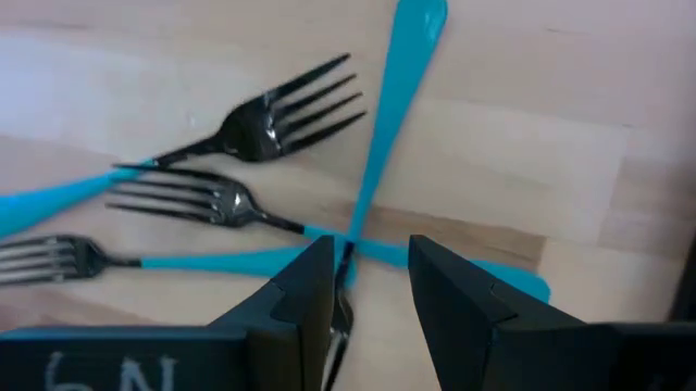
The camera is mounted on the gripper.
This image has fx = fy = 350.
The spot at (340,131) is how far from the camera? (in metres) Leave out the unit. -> 0.143
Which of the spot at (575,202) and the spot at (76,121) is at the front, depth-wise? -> spot at (575,202)
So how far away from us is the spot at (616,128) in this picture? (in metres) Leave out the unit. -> 0.126
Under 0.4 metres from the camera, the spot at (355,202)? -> Yep
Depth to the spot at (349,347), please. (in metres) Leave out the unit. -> 0.155
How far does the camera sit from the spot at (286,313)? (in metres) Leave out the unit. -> 0.061
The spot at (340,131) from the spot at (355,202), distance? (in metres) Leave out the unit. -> 0.029
